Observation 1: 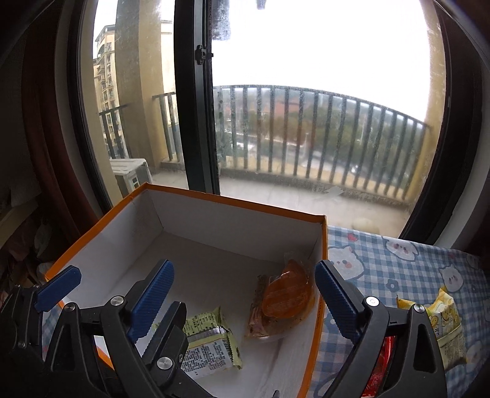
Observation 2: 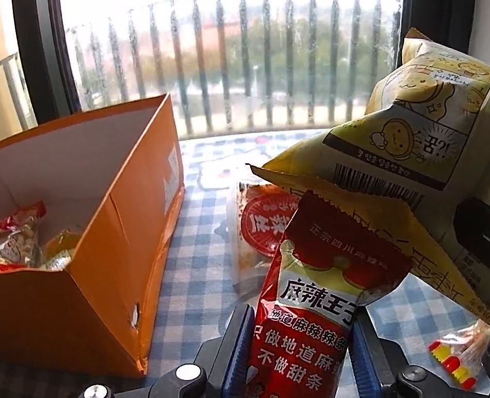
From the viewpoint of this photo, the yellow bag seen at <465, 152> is 93 mm away.
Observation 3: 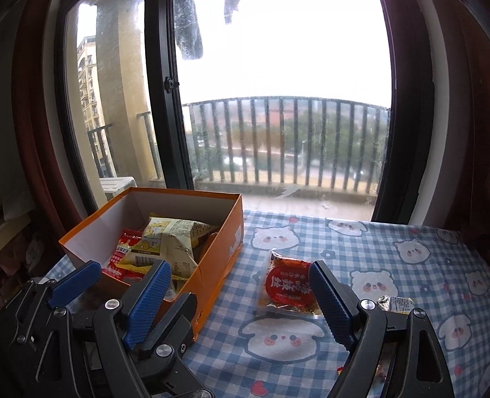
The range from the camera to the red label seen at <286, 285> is 287 mm.
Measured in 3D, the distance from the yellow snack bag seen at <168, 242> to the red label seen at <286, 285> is 191 mm.
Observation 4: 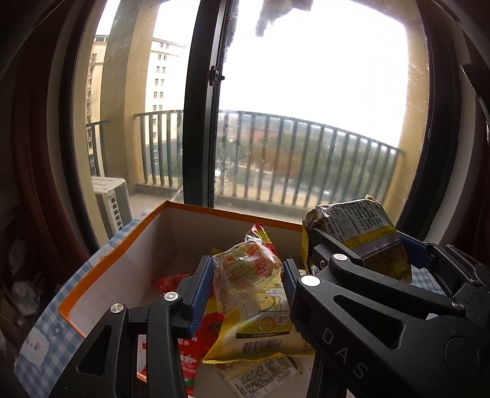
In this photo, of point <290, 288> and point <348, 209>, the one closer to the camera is point <290, 288>.
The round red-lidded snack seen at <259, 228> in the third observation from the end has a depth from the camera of 263 mm.
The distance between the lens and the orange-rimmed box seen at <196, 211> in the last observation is 278 mm.
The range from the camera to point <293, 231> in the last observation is 260 mm.
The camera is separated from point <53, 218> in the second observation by 354 mm.
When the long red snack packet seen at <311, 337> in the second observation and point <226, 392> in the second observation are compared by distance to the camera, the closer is point <226, 392> in the second observation.
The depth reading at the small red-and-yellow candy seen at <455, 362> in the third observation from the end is 156 mm.
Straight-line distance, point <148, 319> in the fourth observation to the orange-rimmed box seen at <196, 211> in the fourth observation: 227 mm.
